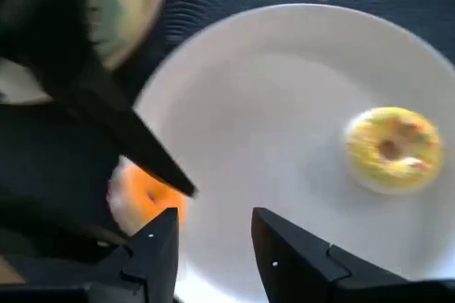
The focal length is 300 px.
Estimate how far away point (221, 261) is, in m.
0.174
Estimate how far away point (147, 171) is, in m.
0.112
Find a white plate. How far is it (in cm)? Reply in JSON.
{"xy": [253, 96], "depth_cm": 19.9}
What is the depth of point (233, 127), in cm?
19.7
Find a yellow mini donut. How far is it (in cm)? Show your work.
Position in the image: (393, 140)
Edge pixels: (393, 107), (393, 193)
Size in the image = 193 - 107 = 86 px
Physical size ≈ 4.6 cm
Depth = focal length · physical size / size in the image = 300 · 4.6 / 86 = 16.0 cm
